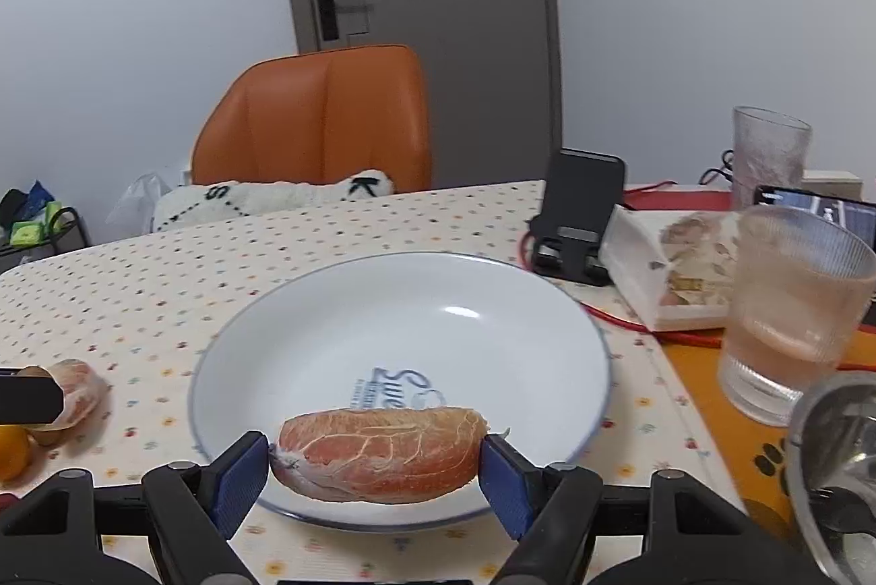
If the white plate at pixel column 418, row 330 were slid to the peeled pomelo segment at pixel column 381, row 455, which way would it move in the image, down or up?
Answer: Down.
Looking at the white plate at pixel column 418, row 330, would the peeled pomelo segment have to come closer to the camera or go farther from it to end up there?
Answer: Farther.
